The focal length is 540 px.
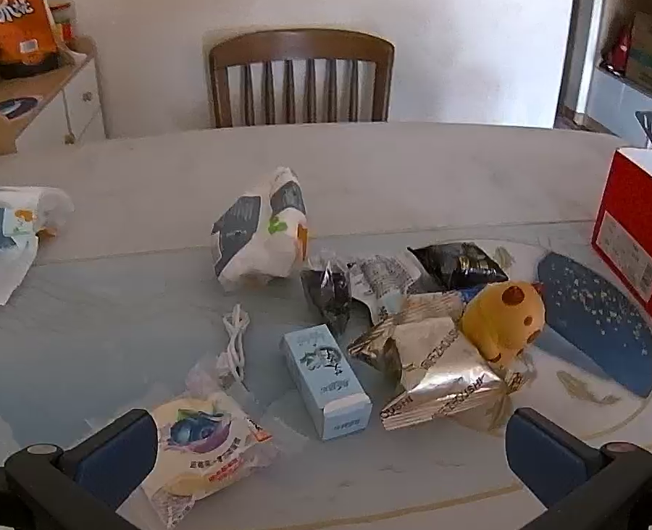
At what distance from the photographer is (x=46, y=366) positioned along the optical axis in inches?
14.39

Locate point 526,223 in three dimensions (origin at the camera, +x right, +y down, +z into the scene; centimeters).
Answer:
(21.2, -4.5, 55.0)

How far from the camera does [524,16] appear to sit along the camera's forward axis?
1325 mm

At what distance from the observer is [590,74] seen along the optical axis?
9.586 feet

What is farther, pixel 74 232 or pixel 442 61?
pixel 442 61

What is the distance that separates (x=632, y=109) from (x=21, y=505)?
127.54 inches

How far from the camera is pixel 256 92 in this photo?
1328 millimetres

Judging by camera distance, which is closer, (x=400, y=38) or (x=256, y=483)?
(x=256, y=483)

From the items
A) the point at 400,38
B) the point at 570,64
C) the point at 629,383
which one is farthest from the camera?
the point at 570,64

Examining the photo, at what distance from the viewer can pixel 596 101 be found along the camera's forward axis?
2942mm

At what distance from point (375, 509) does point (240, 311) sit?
7.41 inches

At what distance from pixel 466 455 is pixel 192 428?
0.165m

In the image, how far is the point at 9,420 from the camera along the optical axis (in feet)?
1.048

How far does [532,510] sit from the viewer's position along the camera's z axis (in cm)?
27.7

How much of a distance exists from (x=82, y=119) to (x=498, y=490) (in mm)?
1128

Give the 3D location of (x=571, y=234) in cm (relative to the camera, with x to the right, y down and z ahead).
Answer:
(26.0, -3.4, 53.6)

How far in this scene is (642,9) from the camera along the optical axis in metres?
2.462

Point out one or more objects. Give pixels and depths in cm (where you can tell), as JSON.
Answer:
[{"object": "yellow plush toy", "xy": [503, 321], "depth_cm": 32.6}, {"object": "table", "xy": [483, 164], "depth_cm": 67.3}, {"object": "light blue carton", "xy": [326, 381], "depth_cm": 32.1}, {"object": "wooden chair", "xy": [301, 77], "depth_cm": 133.1}, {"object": "white cable", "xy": [232, 346]}, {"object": "blueberry snack packet", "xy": [203, 447], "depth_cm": 26.9}]
